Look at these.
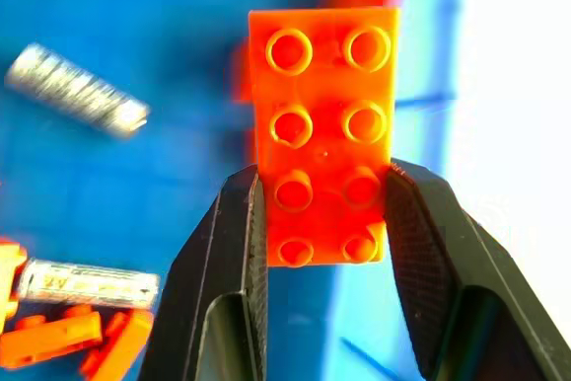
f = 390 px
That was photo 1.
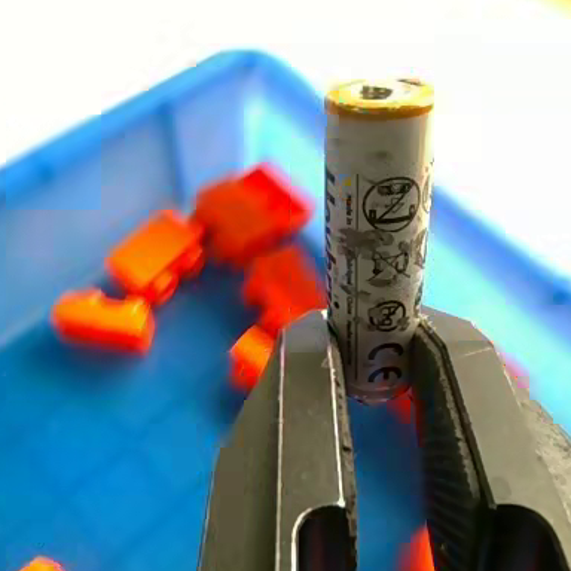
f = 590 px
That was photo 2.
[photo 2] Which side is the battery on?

Right.

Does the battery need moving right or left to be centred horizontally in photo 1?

Right.

